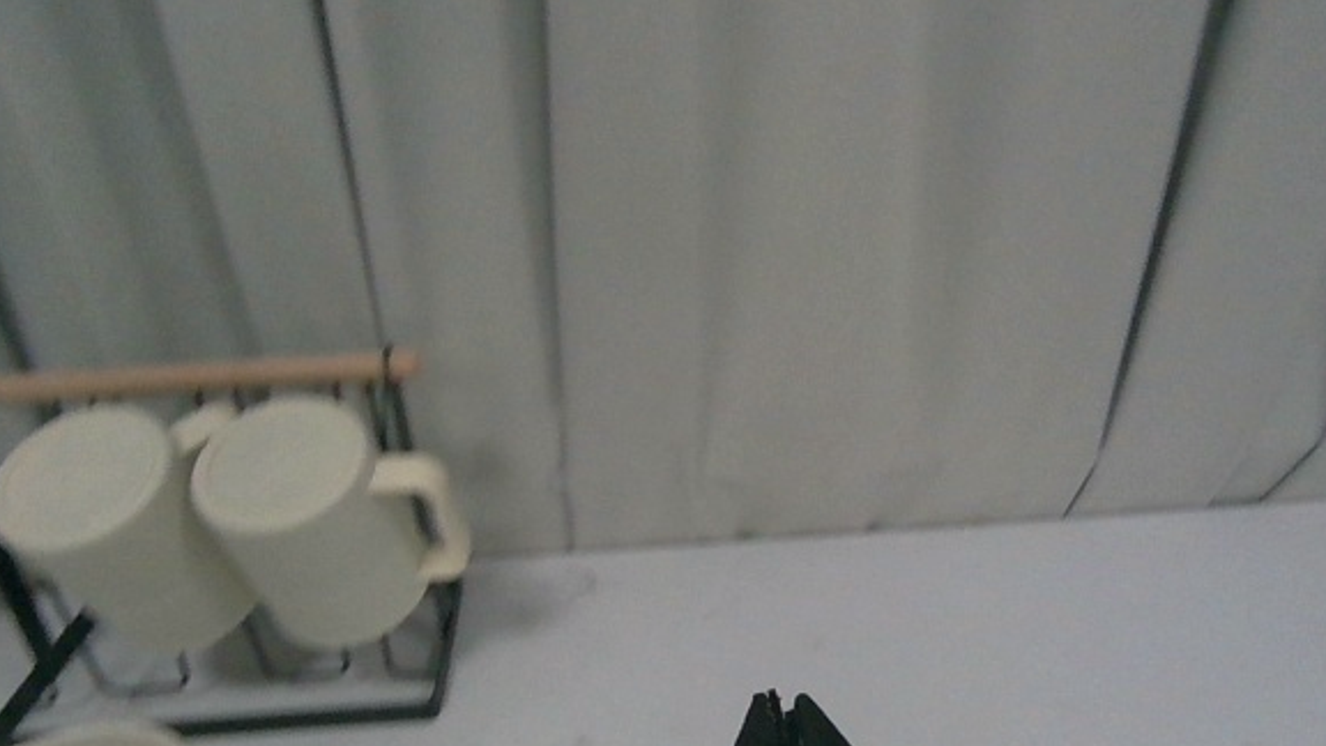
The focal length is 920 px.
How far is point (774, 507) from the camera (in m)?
0.599
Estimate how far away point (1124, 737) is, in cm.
46.0
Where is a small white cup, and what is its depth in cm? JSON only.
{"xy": [88, 496], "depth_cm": 37.1}
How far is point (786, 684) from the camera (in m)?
0.497
